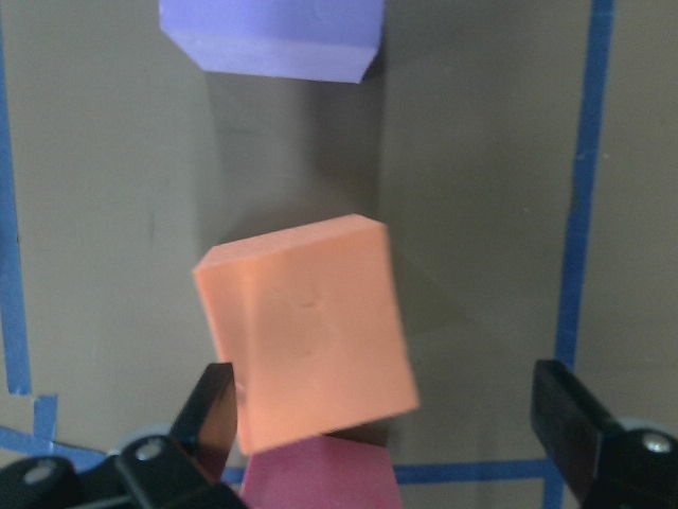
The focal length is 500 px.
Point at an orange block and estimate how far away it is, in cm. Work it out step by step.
Location: (300, 304)
Edges: (219, 354), (396, 305)
Size in the image = sqrt((396 - 219)^2 + (354 - 305)^2) = 184 px
Actual size: about 5.7 cm
Distance from the camera = focal length * actual size / size in the image = 500 * 5.7 / 184 = 15.5 cm
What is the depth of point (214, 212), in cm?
20.5
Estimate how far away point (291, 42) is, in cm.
14.4
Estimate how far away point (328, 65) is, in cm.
17.2
